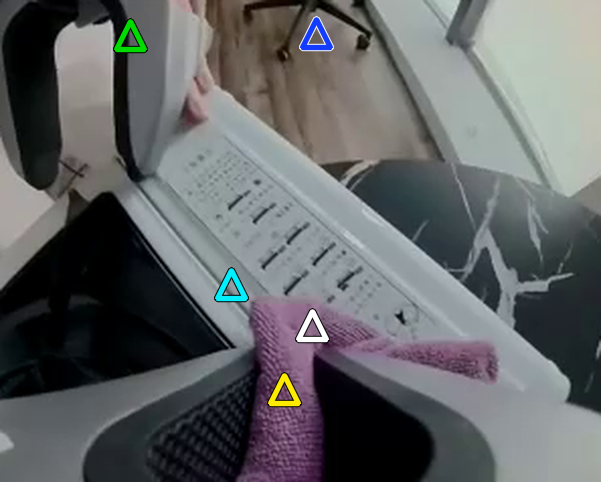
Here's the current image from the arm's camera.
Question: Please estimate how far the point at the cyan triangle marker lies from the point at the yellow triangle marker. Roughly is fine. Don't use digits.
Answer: Five centimetres

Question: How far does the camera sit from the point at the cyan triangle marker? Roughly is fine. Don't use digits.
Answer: Thirteen centimetres

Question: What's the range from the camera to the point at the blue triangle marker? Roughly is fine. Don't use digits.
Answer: One hundred thirty-three centimetres

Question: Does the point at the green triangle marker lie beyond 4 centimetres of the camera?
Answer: Yep

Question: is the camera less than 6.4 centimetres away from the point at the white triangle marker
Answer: Nope

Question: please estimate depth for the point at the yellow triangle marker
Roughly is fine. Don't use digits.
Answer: Nine centimetres

